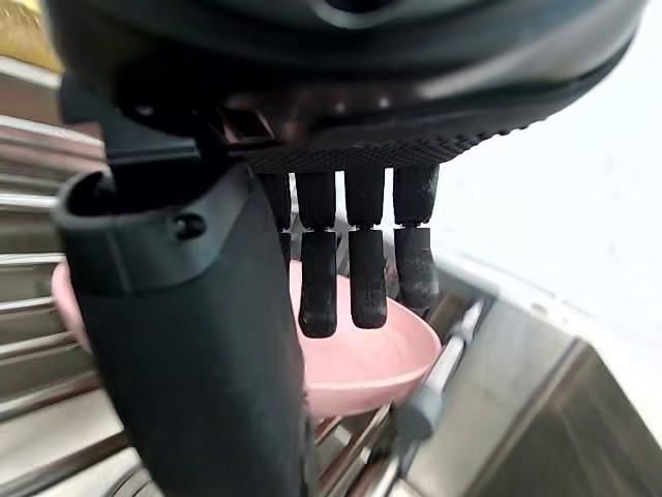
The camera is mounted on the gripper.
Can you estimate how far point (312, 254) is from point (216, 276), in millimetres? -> About 86 mm.
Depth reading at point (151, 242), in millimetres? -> About 46 mm.
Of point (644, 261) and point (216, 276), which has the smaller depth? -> Point (216, 276).
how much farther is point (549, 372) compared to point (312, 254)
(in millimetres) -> About 102 mm.
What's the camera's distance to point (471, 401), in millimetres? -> About 262 mm.
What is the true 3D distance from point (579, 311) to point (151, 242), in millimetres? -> About 449 mm.
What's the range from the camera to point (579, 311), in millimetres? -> About 364 mm.
